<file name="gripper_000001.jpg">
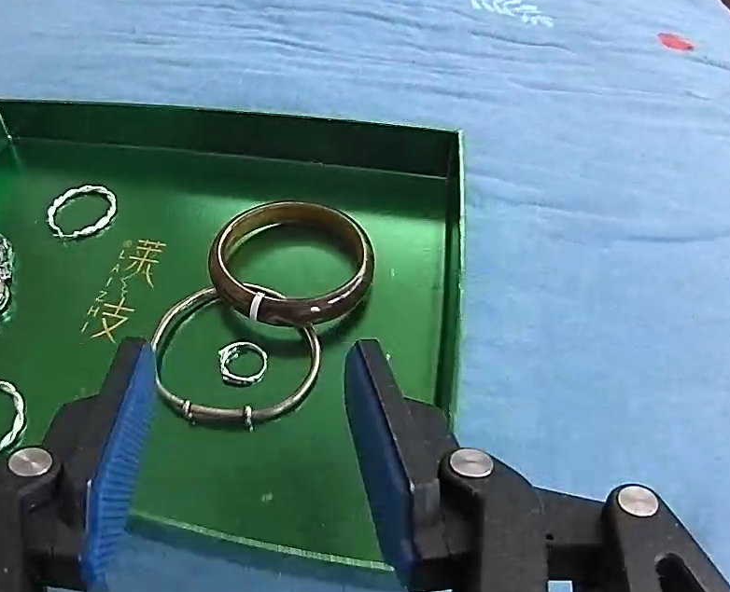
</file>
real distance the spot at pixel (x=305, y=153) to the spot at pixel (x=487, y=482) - 0.259 m
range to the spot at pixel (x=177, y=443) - 0.213 m
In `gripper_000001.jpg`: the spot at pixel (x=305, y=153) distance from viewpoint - 0.311 m
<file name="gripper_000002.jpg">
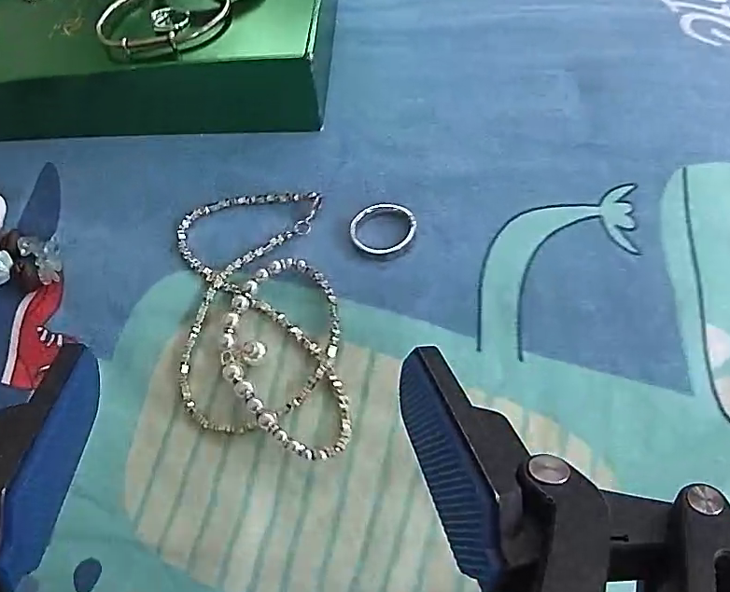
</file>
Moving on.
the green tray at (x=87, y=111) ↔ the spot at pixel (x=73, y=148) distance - 0.018 m
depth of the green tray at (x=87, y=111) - 0.201 m
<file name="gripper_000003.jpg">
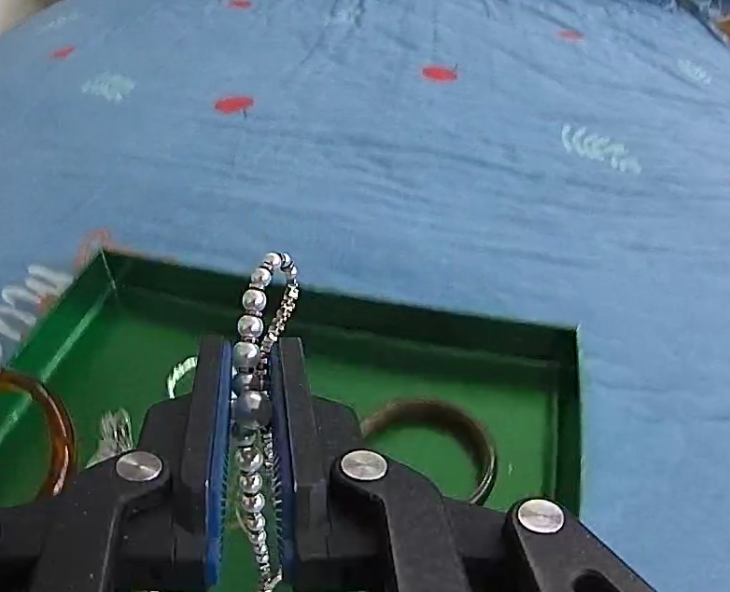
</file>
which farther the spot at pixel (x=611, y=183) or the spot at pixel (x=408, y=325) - The spot at pixel (x=611, y=183)
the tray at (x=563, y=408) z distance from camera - 0.297 m
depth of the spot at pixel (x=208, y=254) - 0.398 m
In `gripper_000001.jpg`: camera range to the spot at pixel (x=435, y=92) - 0.388 m
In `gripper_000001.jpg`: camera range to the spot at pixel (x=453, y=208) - 0.276 m
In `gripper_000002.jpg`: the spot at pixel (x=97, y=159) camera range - 0.206 m
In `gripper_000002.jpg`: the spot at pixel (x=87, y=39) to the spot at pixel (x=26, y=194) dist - 0.112 m
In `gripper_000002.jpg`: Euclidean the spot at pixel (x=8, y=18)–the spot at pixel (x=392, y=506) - 0.353 m
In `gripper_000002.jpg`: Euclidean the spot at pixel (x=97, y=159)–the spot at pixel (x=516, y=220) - 0.160 m
